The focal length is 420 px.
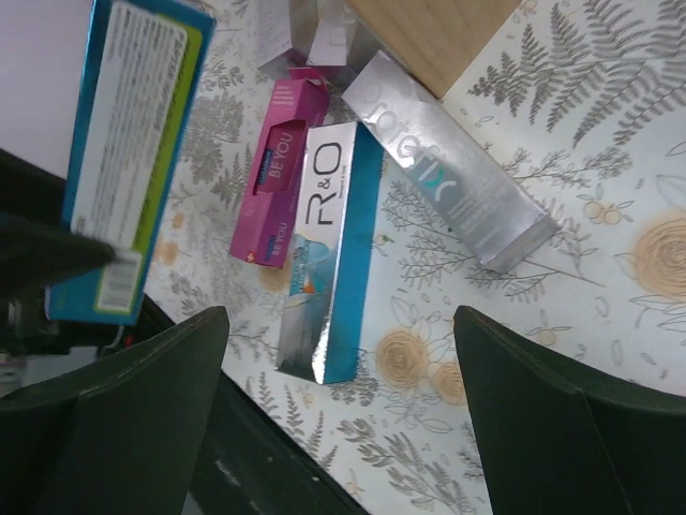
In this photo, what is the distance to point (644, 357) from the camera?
0.21 meters

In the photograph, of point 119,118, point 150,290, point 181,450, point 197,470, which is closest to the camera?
point 181,450

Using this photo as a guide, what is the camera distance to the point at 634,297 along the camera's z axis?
0.22 meters

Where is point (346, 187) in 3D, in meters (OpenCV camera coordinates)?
(0.002, -0.052, 0.293)

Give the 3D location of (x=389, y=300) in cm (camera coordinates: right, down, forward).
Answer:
(3.4, 2.8, 30.7)

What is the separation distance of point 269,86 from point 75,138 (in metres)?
0.26

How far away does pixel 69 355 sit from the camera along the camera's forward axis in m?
0.47

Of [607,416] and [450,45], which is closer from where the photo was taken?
[607,416]

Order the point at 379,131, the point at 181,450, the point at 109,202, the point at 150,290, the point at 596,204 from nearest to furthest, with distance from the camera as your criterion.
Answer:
the point at 181,450 → the point at 109,202 → the point at 596,204 → the point at 379,131 → the point at 150,290

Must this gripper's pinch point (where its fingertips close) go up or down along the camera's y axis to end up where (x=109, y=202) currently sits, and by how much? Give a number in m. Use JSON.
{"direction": "up", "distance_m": 0.050}

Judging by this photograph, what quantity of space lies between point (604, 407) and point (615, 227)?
202mm

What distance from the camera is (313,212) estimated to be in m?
0.31

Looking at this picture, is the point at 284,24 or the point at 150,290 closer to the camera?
the point at 284,24

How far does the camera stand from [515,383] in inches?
3.80

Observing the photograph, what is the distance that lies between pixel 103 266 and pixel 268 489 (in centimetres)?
23.8

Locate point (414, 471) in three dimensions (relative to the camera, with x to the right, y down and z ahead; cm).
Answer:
(4.7, 14.0, 27.9)

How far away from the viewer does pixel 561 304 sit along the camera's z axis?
0.788 ft

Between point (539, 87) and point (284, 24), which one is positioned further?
point (284, 24)

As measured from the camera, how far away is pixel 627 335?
0.720ft

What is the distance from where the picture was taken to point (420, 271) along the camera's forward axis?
11.62 inches

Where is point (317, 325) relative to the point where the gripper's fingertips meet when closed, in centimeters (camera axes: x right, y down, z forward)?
(-1.6, 2.5, 14.3)

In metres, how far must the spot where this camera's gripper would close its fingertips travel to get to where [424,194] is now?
0.14

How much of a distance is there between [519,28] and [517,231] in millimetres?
149

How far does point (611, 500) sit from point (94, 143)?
22.7cm

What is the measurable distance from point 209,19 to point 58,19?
1.977 ft

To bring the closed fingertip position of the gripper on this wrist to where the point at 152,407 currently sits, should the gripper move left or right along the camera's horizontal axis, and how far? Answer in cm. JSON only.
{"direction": "left", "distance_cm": 4.1}

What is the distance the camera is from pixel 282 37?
0.36m
